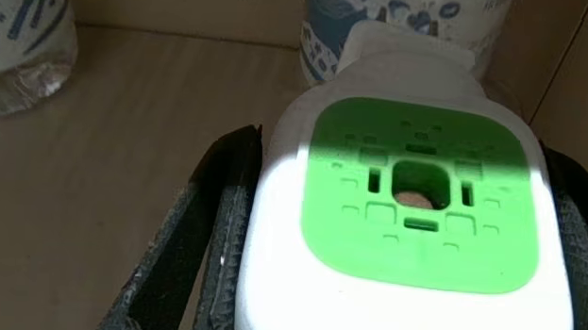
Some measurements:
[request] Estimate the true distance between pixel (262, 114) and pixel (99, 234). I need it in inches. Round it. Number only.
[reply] 3
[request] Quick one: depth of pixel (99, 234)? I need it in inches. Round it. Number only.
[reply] 8
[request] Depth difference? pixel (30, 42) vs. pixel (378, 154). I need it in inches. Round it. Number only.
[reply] 4
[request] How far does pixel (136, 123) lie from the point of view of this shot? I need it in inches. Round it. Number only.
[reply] 9
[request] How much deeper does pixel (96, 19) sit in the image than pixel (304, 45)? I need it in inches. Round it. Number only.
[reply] 2
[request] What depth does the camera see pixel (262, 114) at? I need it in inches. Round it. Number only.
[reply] 10
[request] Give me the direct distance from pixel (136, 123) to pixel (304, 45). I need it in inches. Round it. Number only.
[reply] 3
